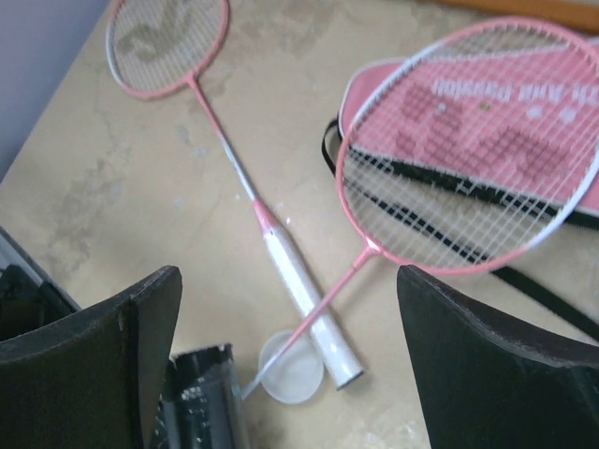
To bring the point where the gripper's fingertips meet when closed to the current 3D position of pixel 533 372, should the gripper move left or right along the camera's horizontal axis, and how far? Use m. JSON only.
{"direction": "right", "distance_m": 0.042}

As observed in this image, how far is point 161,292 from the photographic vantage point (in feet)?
0.41

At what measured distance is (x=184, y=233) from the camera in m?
0.48

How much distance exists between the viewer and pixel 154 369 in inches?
4.68

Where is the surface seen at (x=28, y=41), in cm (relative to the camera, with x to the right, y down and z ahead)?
(-42.1, -28.4, 62.2)

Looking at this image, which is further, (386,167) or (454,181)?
(386,167)

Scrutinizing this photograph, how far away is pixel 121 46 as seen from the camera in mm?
600

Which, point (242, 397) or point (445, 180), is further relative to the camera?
point (242, 397)

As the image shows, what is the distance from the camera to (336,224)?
412mm

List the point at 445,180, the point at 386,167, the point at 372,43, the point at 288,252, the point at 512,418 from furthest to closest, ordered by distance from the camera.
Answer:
the point at 372,43 → the point at 288,252 → the point at 386,167 → the point at 445,180 → the point at 512,418

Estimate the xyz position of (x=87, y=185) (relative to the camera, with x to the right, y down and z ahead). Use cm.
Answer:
(-29.6, -5.4, 56.1)

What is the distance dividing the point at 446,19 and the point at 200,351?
0.40m

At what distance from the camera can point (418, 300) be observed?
0.409 ft

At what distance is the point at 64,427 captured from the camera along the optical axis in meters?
0.07

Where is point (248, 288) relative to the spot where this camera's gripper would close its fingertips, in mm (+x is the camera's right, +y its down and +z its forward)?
(-50, 50, 281)

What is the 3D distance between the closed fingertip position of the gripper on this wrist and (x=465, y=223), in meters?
0.24

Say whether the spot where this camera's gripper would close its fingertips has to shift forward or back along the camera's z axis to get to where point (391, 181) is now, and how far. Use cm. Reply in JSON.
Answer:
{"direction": "forward", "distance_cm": 22.5}

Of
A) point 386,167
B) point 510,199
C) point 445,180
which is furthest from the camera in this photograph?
point 386,167

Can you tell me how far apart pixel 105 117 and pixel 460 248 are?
1.672 ft

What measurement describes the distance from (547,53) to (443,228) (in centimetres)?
17.3

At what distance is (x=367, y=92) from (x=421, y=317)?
32.9 cm

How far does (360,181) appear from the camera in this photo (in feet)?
1.27

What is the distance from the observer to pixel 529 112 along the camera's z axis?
1.120 ft

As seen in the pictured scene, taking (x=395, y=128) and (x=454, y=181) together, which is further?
(x=395, y=128)

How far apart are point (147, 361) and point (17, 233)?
2.010ft

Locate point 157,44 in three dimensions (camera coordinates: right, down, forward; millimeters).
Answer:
(-200, -254, 571)

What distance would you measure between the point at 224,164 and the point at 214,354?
0.23 metres
